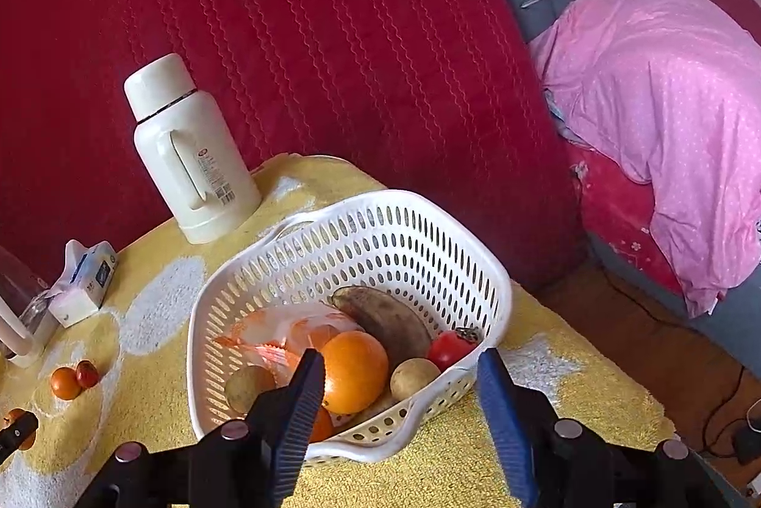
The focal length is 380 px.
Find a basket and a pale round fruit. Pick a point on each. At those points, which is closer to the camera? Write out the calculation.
Basket: pixel (393, 242), depth ≈ 26.8 cm
Pale round fruit: pixel (417, 372), depth ≈ 16.7 cm
Depths: 16.7 < 26.8
Closer to the camera: pale round fruit
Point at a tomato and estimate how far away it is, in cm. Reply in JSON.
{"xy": [454, 344], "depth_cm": 18.4}
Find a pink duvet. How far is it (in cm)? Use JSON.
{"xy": [647, 69], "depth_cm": 68.6}
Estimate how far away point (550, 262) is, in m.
1.142
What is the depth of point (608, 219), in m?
1.004
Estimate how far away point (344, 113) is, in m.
0.851
